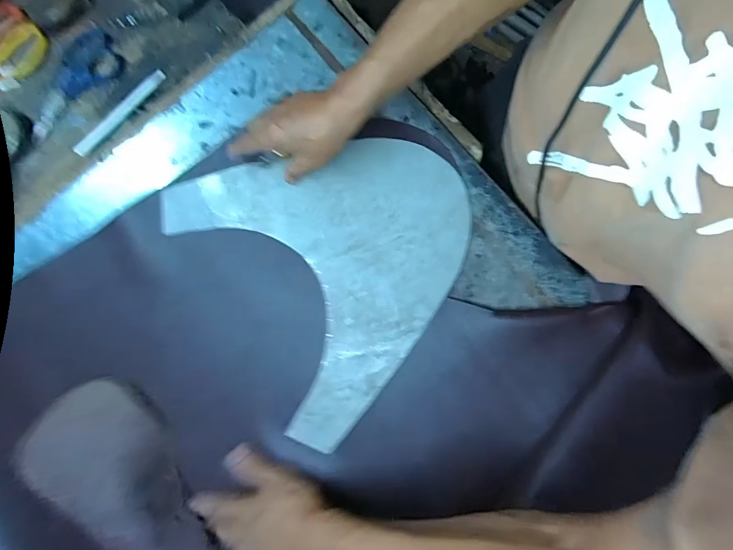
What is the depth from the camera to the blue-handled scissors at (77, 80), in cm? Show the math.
Opposite edges: (33, 134), (122, 57)
Actual size across the line of sight ≈ 15.2 cm
Size in the image = √((122 − 33)² + (134 − 57)²) = 118 px
Focal length ≈ 400 px
Depth = focal length × actual size ÷ size in the image = 400 × 15.2 ÷ 118 = 51.5 cm
